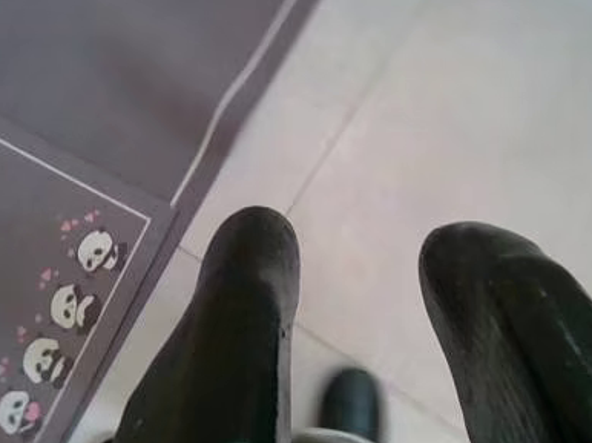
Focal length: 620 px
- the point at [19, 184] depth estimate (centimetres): 73.1
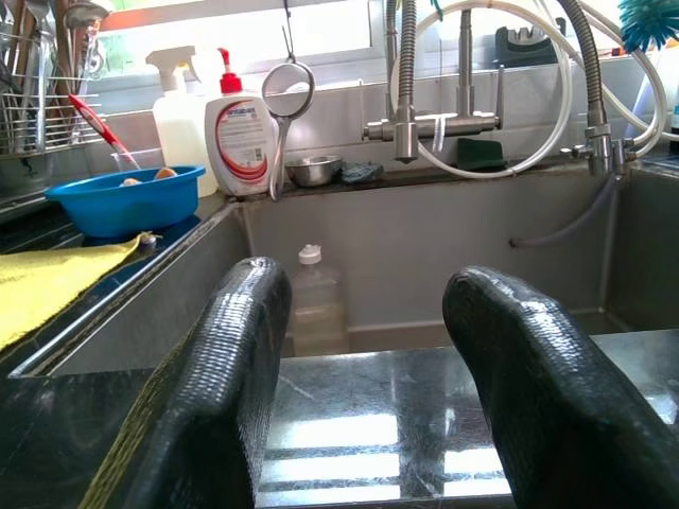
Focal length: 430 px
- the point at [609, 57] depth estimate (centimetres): 56.7
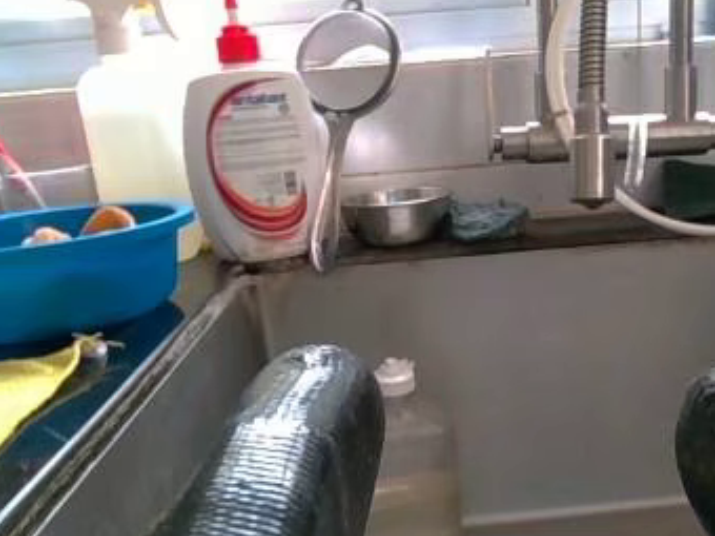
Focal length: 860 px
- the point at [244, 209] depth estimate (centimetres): 59.5
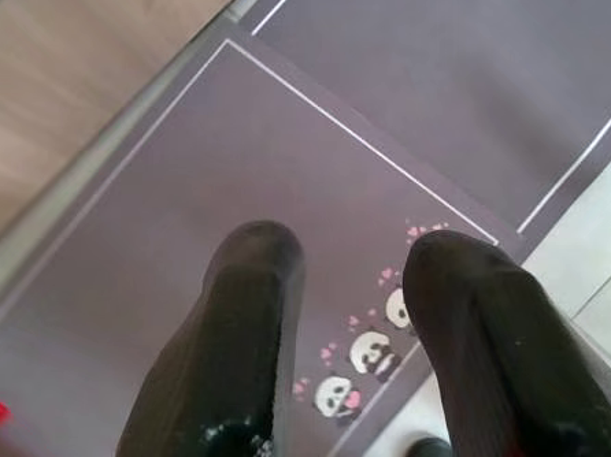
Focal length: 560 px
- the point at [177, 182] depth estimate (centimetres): 69.9
